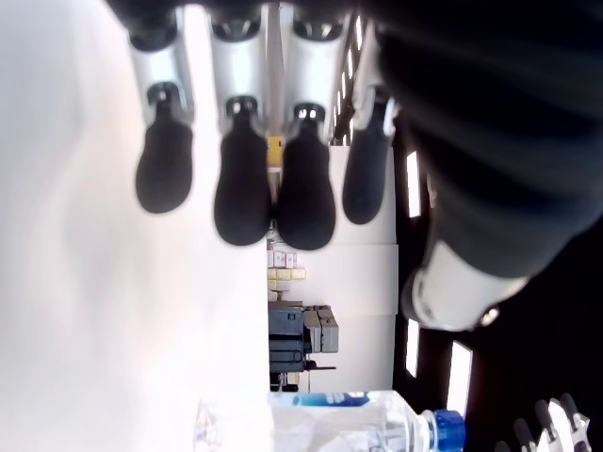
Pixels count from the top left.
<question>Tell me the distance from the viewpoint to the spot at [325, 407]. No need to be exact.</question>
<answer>The depth is 17 cm.</answer>
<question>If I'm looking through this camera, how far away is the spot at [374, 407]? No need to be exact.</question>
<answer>Looks like 17 cm.</answer>
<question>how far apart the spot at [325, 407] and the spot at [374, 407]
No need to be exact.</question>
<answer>Estimated: 2 cm.</answer>
